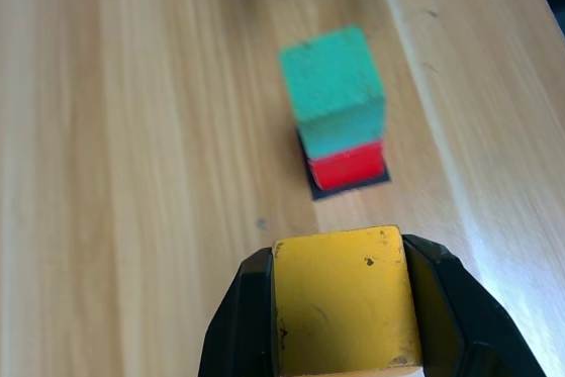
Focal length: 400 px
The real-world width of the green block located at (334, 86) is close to 3.9 cm.
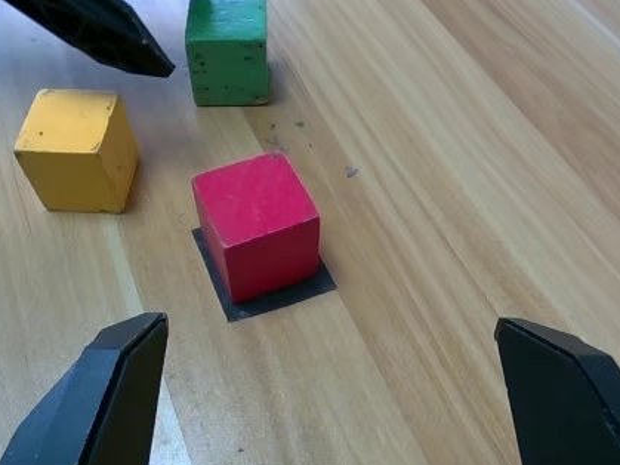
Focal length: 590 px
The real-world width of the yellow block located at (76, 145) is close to 5.7 cm.
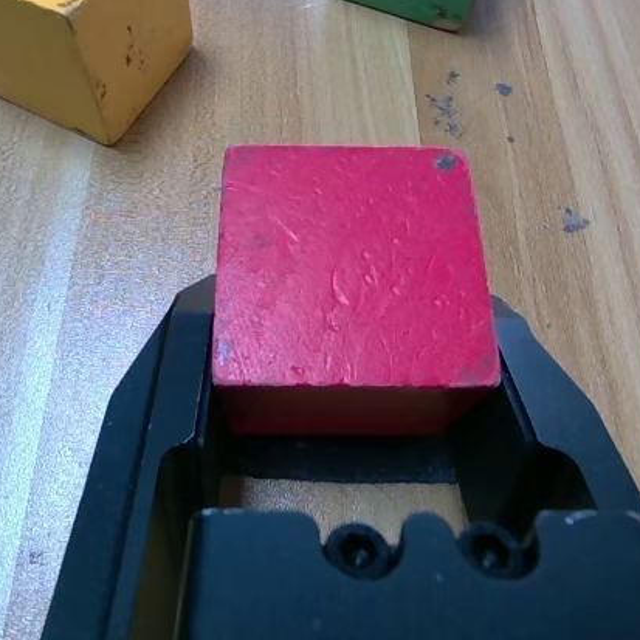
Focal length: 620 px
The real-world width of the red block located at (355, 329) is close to 3.9 cm.
